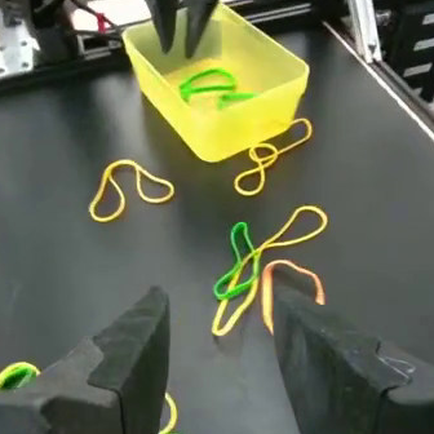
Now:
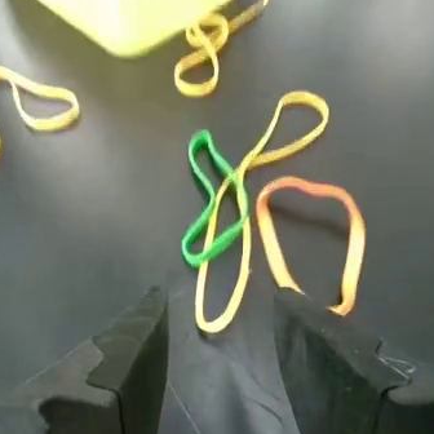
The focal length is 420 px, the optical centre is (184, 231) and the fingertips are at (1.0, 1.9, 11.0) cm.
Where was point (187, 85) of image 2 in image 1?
[242, 187]
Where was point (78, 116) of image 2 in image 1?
[172, 196]
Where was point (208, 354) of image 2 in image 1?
[219, 357]
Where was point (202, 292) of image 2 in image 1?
[220, 315]
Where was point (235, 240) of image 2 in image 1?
[246, 289]
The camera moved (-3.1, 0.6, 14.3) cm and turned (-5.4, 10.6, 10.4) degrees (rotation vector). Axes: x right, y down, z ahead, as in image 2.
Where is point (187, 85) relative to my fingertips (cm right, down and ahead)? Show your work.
Match in image 1: (242, 187)
Lens distortion: small
With the camera's turn undone = (242, 187) rotated by (5.4, -10.6, -10.4) degrees = (152, 144)
Disparity in y = 144 - 85 = 59 px
Pixels from centre = 144 - 231 = -87 px
Depth = (focal length · move down - pixels from centre · move ahead) / disparity = (420 · 0.6 - (-87) · 14.3) / 59 = (252 - (-1244.1)) / 59 = 1496.1 / 59 = 25.4 cm
Right of the camera = (x - centre x) · depth / focal length = (187 - 184) · 25.4 / 420 = 0.2 cm
Down from the camera = (y - centre y) · depth / focal length = (85 - 231) · 25.4 / 420 = -8.8 cm
Offset = (right, down, depth) - fingertips = (0.2, -8.8, 25.4) - (1.0, 1.9, 11.0) = (-0.8, -10.7, 14.4) cm
Is that point where the fingertips would close? no
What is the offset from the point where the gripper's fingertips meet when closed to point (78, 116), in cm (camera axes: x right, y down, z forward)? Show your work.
Match in image 1: (172, 196)
Lens distortion: small
With the camera's turn undone = (172, 196) rotated by (5.4, -10.6, -10.4) degrees = (83, 165)
Disparity in y = 165 - 116 = 49 px
Pixels from centre = 165 - 231 = -66 px
Depth = (focal length · move down - pixels from centre · move ahead) / disparity = (420 · 0.6 - (-66) · 14.3) / 49 = (252 - (-943.8)) / 49 = 1195.8 / 49 = 24.4 cm
Right of the camera = (x - centre x) · depth / focal length = (78 - 184) · 24.4 / 420 = -6.2 cm
Down from the camera = (y - centre y) · depth / focal length = (116 - 231) · 24.4 / 420 = -6.7 cm
Offset = (right, down, depth) - fingertips = (-6.2, -6.7, 24.4) - (1.0, 1.9, 11.0) = (-7.2, -8.6, 13.4) cm
Is that point where the fingertips would close? no
